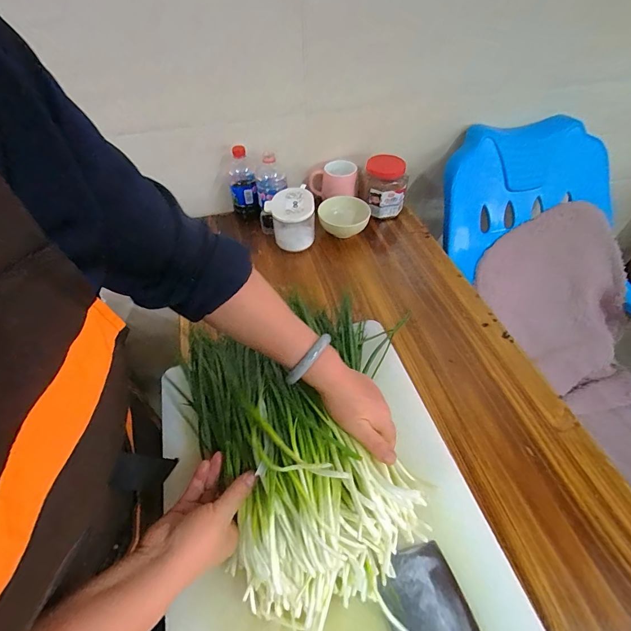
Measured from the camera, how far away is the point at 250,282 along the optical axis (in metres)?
0.378

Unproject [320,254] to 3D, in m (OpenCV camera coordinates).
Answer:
(0.012, -0.137, 0.806)

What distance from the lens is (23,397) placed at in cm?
18.5

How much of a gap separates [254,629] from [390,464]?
221 millimetres

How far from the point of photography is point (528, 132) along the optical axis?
909 millimetres

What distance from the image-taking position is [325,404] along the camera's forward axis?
0.411m

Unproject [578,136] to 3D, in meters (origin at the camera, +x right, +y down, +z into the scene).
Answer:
(0.693, -0.471, 0.951)

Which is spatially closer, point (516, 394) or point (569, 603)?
point (569, 603)

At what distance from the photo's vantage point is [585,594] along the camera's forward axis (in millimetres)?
421

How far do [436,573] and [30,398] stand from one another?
0.430 m

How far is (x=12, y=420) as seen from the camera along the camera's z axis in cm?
18.0

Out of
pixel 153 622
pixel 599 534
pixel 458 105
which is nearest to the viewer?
pixel 153 622

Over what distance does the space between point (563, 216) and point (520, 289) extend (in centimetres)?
22.7

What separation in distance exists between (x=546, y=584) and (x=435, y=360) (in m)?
0.312

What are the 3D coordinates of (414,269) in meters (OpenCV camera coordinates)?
(0.211, -0.099, 0.768)

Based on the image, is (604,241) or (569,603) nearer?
(569,603)

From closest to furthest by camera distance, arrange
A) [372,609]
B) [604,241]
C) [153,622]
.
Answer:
1. [153,622]
2. [372,609]
3. [604,241]

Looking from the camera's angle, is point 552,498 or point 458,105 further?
point 458,105

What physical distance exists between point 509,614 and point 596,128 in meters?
1.286

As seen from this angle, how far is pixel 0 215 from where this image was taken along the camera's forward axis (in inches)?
6.63

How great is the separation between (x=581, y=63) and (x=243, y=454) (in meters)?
1.109

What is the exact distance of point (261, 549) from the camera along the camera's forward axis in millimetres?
368

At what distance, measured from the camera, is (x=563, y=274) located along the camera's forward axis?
1032 millimetres
